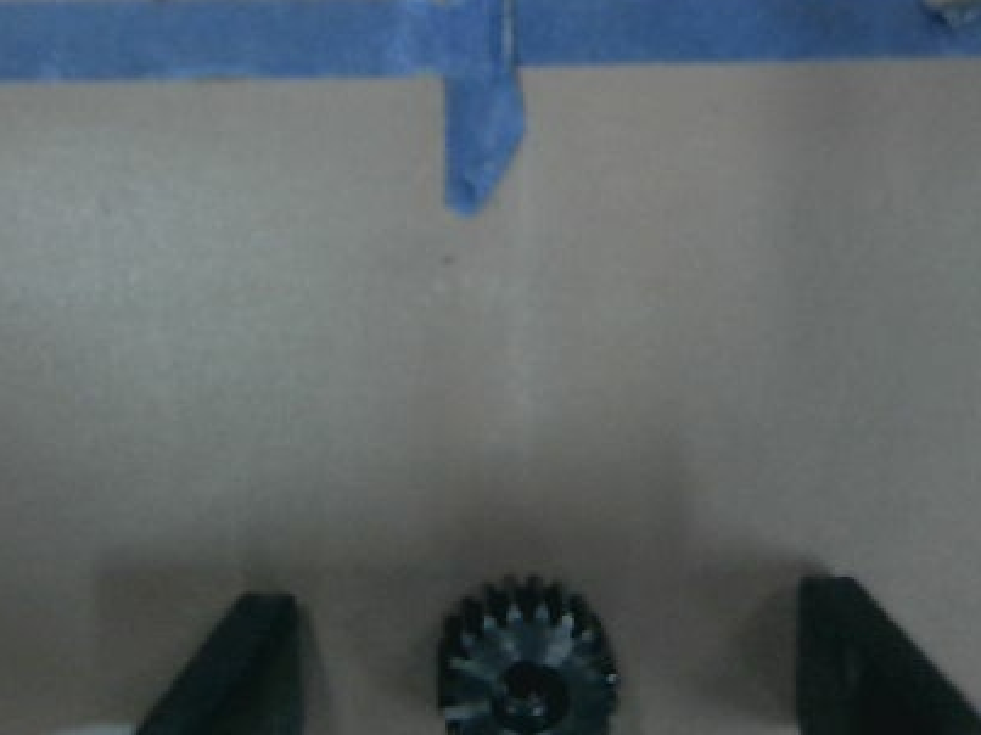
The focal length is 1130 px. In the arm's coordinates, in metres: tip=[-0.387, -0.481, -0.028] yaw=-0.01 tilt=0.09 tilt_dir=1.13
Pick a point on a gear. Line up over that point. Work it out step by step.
Gear: at (529, 677)
Where the gripper would land: (539, 618)
Offset right in the picture ≈ -0.003 m
Offset up in the picture ≈ 0.001 m
Picture right, in the arm's axes = (cos(yaw), sin(yaw)) = (cos(-0.01), sin(-0.01)) = (1.000, -0.010)
Picture up, in the arm's axes = (-sin(yaw), cos(yaw)) = (0.010, 1.000)
Move = offset right × picture right + offset up × picture up = -0.003 × (1.000, -0.010) + 0.001 × (0.010, 1.000) = (-0.003, 0.001) m
Goal = tip + move = (-0.387, -0.481) + (-0.003, 0.001) = (-0.390, -0.480) m
Distance to move = √((-0.003)² + 0.001²) = 0.003 m
Already lined up (within 0.02 m)? 0.003 < 0.02, so yes
